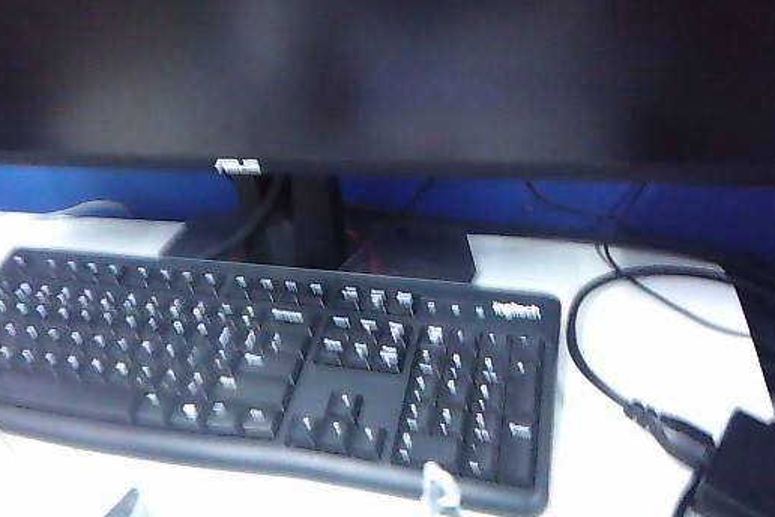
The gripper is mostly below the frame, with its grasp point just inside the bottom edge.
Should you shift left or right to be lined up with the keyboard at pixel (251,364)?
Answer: Pretty sure it's left.
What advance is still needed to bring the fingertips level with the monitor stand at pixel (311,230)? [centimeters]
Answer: 35.6 centimeters from the fingertips.
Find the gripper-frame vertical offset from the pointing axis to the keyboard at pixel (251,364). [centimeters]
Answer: Move 22.3 centimeters down.
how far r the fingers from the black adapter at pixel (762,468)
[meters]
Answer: Estimated at 0.332 meters.
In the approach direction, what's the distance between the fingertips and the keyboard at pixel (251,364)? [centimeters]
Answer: I'd say 26.4 centimeters.
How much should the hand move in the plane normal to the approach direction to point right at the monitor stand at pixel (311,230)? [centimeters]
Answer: Move 2.6 centimeters left and 17.9 centimeters down.
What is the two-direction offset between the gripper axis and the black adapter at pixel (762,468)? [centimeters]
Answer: Go 20.9 centimeters right and 19.6 centimeters down.
